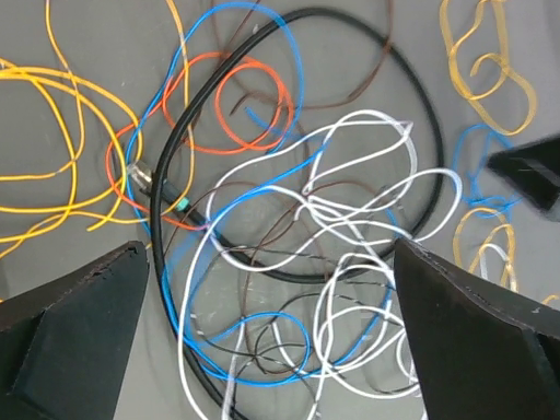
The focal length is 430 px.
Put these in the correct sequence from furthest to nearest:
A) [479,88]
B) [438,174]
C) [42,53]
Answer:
[479,88]
[438,174]
[42,53]

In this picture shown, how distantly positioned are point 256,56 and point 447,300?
255mm

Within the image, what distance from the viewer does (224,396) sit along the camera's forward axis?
30.2 centimetres

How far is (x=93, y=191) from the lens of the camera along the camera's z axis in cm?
26.2

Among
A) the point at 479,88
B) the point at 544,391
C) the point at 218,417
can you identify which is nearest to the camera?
the point at 544,391

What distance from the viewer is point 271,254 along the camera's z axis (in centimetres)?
31.9

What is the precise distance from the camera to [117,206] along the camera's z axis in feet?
0.879

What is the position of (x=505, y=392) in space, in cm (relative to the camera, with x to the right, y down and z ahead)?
(4.1, 3.3, 8.0)

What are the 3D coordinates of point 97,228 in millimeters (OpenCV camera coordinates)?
(-114, 11, 263)

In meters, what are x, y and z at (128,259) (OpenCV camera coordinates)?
(-0.046, 0.015, 0.129)

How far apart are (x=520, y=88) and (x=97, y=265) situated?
0.475 metres

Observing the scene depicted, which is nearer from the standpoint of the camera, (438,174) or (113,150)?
(113,150)

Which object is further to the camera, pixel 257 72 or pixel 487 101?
pixel 487 101

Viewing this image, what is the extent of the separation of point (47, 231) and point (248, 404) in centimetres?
18.3

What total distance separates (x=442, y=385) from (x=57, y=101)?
0.826 ft

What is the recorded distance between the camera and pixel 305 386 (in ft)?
1.092

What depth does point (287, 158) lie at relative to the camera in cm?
32.4

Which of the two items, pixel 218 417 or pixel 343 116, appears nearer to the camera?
pixel 218 417

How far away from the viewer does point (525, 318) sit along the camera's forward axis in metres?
0.081

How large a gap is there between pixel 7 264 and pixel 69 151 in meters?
0.074

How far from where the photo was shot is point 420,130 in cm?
38.7

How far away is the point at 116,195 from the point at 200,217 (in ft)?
0.187

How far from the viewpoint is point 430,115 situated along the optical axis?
1.279 feet
